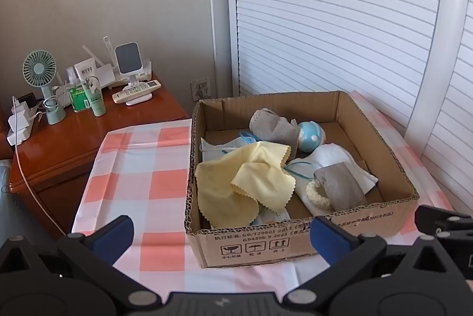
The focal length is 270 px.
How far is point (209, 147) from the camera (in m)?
0.383
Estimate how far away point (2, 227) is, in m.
0.434
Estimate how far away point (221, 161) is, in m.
0.339
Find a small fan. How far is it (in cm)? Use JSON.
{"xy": [40, 69], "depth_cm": 58.7}
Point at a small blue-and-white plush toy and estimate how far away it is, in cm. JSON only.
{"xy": [313, 135], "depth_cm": 37.4}
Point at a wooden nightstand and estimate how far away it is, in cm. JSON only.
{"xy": [58, 154], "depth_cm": 55.9}
